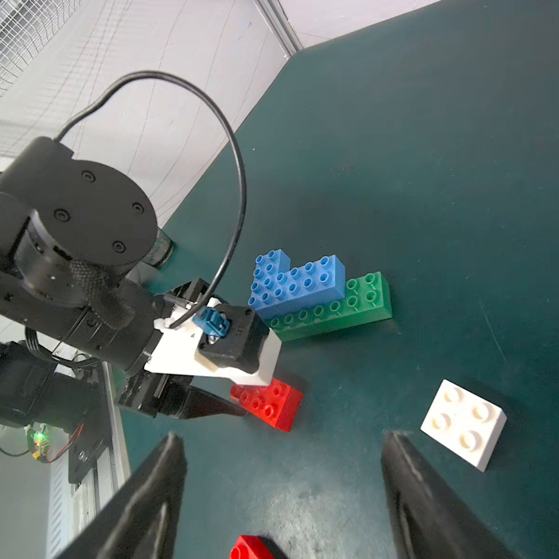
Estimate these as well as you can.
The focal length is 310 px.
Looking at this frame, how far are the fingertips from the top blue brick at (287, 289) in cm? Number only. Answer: 19.6
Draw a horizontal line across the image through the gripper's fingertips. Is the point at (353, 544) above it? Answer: no
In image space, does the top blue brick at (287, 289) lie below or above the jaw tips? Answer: above
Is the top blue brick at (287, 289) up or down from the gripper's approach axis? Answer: down
